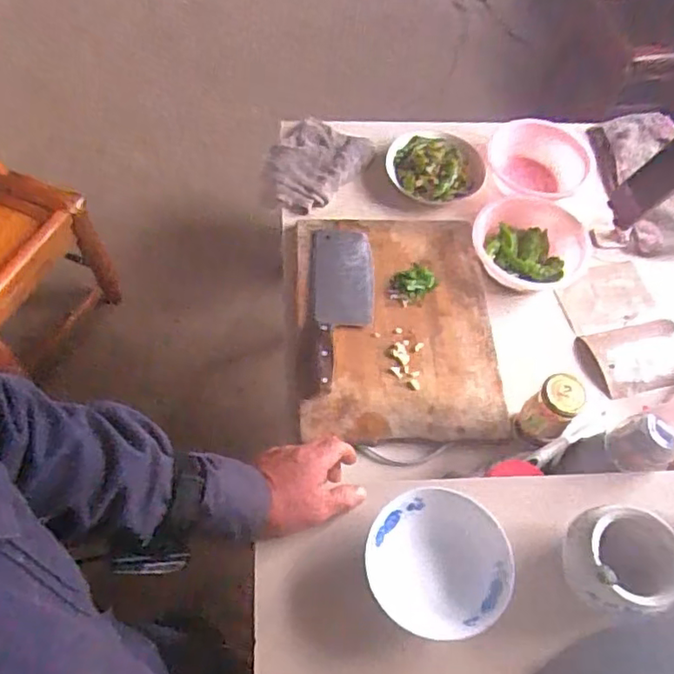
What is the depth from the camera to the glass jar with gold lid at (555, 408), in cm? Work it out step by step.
Edges: (578, 378), (524, 438)
Physical size parallel to the image plane: about 10.6 cm
Size in the image = sqrt((578 - 524)^2 + (438 - 378)^2) = 81 px
Focal length: about 600 px
Distance = focal length * physical size / size in the image = 600 * 10.6 / 81 = 78.5 cm
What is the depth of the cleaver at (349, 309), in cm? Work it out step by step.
Edges: (329, 228), (329, 391)
Physical size parallel to the image plane: about 24.8 cm
Size in the image = 391 - 228 = 163 px
Distance = focal length * physical size / size in the image = 600 * 24.8 / 163 = 91.3 cm
